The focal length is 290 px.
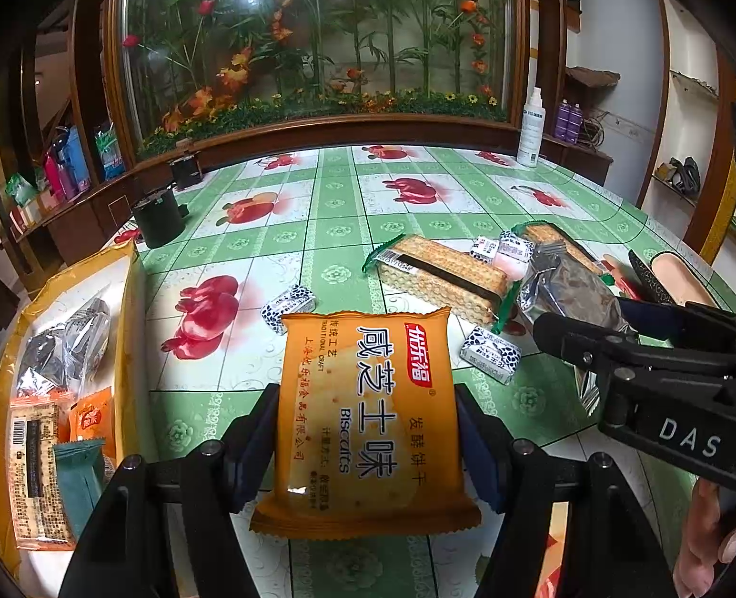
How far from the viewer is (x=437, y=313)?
0.429ft

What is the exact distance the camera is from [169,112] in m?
0.865

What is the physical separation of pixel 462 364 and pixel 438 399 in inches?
2.64

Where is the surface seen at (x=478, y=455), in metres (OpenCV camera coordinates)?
(0.035, 0.049, 0.078)

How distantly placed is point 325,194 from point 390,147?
25.6cm

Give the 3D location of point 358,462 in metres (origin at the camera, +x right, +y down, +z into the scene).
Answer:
(-0.003, 0.056, 0.089)

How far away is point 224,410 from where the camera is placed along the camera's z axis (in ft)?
0.468

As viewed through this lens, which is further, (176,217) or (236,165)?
(236,165)

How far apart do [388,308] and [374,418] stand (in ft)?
0.352

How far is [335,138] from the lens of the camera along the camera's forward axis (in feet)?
3.511

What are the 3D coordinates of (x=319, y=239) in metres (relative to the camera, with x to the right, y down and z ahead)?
(-0.045, -0.056, 0.268)

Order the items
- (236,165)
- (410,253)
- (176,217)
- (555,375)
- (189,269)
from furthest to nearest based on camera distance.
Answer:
(236,165) → (176,217) → (189,269) → (410,253) → (555,375)

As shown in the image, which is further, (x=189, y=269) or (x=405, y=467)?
(x=189, y=269)

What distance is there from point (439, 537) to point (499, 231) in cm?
28.0

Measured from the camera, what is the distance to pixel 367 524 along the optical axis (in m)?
0.075

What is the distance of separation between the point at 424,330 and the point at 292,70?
1274 millimetres

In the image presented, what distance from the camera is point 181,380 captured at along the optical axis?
0.155 m

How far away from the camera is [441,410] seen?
0.100m

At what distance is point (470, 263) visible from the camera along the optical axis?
0.666 feet

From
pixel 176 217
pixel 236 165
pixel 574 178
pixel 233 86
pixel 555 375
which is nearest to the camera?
pixel 555 375

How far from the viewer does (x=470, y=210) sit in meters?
0.317

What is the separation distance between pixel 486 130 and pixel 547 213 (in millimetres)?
1062

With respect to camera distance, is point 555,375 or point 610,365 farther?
point 555,375
